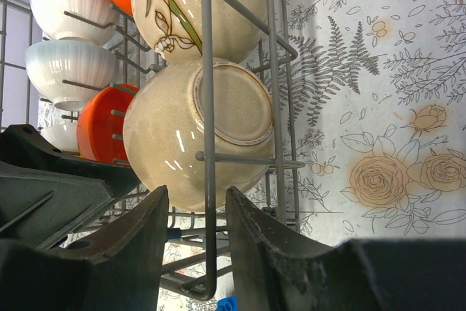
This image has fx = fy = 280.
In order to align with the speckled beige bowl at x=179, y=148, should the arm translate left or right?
Left.

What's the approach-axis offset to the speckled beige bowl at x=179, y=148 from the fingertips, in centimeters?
Roughly 3.0cm.

